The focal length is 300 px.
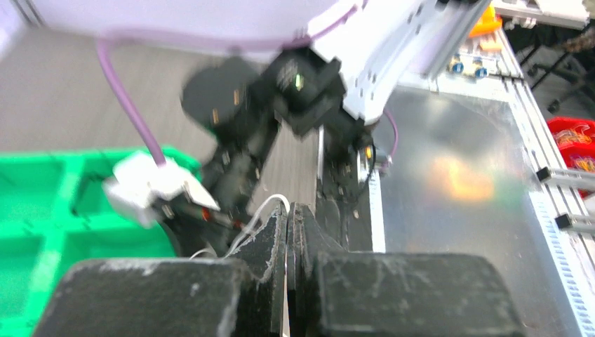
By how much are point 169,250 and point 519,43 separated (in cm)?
141.8

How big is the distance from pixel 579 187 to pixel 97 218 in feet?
3.13

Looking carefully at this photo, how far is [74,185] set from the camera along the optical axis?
44.6 centimetres

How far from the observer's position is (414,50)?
1.357ft

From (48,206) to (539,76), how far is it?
282.7cm

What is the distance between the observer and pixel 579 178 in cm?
67.0

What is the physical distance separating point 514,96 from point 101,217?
99.9cm

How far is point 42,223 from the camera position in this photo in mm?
413

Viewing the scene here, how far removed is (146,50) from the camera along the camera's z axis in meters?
0.73

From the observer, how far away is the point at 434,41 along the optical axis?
73.5 centimetres

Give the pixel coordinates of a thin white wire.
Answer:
(277, 196)

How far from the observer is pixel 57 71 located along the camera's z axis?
2.159 ft

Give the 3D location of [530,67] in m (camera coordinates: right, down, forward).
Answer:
(1.644, -0.715, 2.113)

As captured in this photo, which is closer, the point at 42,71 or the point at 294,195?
the point at 294,195

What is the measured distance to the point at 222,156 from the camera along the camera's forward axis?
0.30m

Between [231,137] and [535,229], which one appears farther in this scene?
[535,229]

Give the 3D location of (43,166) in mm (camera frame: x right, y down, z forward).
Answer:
(-396, -5, 467)
